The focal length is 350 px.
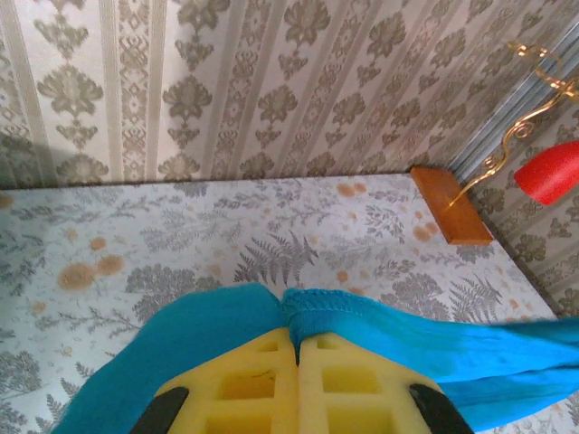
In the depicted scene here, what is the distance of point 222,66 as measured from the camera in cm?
47.5

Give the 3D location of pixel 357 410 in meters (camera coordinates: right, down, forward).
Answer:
(0.011, 0.032, 0.059)

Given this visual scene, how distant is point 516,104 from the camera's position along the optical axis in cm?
76.7

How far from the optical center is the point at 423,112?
27.82 inches

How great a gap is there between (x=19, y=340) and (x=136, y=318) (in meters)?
0.120

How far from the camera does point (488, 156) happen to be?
840mm

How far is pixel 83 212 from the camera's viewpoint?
0.508 meters

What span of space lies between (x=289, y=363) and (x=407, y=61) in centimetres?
62.1

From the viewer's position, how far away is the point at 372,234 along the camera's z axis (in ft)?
2.222

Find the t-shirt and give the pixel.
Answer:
(353, 312)

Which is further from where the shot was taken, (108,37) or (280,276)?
(280,276)

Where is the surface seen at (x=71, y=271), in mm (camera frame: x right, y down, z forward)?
(-286, 70, 451)

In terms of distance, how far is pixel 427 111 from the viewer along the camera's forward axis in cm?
71.1

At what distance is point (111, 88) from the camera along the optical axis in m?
0.443

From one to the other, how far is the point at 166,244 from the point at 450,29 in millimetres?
560

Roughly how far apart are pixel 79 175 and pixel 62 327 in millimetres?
233

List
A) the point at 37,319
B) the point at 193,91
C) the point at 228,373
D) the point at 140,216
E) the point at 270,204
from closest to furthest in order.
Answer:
the point at 228,373 → the point at 37,319 → the point at 193,91 → the point at 140,216 → the point at 270,204

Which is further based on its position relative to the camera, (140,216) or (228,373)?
(140,216)
